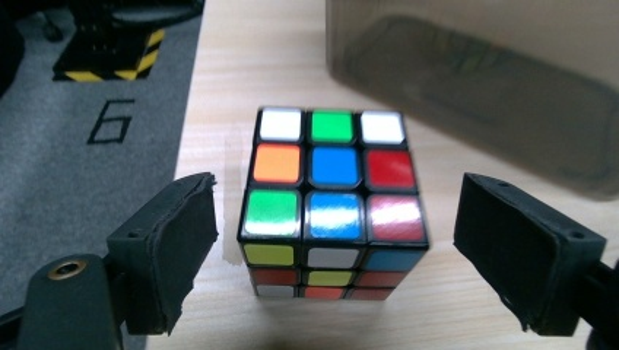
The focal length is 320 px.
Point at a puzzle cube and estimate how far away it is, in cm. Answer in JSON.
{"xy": [332, 236], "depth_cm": 9.1}
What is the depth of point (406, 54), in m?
0.172
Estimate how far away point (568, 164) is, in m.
0.163
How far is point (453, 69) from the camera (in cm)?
16.1
